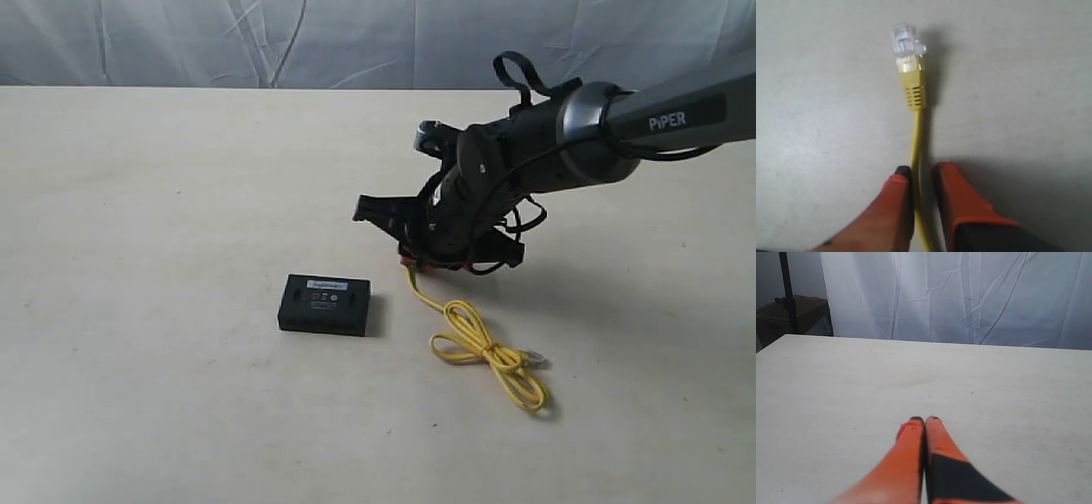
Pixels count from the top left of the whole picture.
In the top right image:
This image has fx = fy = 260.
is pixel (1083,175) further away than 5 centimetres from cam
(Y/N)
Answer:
Y
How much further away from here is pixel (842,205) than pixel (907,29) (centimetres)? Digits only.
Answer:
2.5
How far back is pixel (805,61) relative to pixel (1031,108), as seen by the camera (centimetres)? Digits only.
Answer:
3.8
